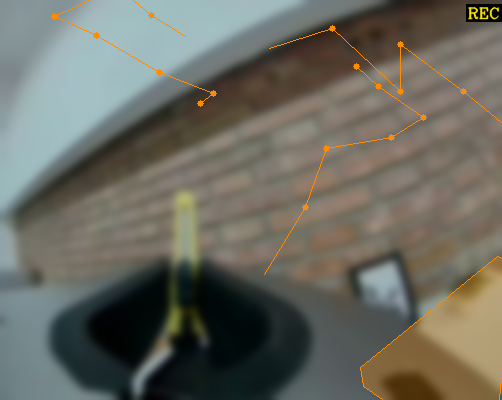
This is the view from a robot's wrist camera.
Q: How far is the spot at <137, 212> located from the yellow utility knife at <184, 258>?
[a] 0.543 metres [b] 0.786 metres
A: [a] 0.543 metres
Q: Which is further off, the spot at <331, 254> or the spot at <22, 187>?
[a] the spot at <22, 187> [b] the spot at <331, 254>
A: [a] the spot at <22, 187>
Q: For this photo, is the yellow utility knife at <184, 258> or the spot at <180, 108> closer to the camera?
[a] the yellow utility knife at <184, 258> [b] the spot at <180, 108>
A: [a] the yellow utility knife at <184, 258>
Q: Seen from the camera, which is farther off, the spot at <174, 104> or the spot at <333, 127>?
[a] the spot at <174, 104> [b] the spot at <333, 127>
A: [a] the spot at <174, 104>
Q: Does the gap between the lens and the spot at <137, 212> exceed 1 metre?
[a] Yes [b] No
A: [b] No
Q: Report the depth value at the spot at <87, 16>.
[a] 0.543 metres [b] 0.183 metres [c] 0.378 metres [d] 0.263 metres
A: [a] 0.543 metres
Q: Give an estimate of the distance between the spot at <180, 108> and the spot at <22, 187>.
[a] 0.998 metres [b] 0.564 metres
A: [a] 0.998 metres
